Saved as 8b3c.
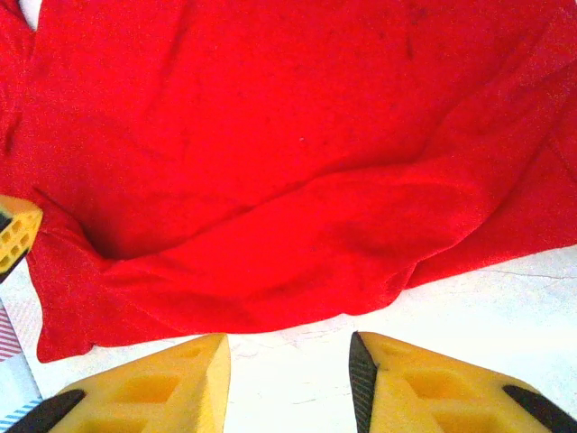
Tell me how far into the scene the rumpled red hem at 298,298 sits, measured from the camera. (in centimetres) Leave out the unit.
24.4

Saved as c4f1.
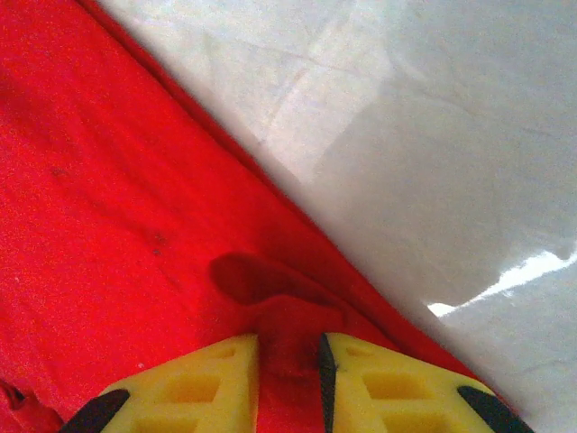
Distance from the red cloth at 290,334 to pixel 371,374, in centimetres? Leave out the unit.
2.8

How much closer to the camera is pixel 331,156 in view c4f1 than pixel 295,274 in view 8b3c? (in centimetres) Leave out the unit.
15.9

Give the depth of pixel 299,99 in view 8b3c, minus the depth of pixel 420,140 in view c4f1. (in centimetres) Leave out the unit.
14.4

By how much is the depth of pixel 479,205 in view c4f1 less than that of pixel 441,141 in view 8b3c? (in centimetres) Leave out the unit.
10.6

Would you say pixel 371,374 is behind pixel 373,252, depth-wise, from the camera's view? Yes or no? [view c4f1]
no

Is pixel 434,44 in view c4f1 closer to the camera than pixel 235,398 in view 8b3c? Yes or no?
yes

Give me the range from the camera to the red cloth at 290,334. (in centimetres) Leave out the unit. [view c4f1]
9.3

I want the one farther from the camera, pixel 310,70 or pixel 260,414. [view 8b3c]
pixel 260,414

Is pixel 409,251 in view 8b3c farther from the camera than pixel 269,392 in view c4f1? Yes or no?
yes

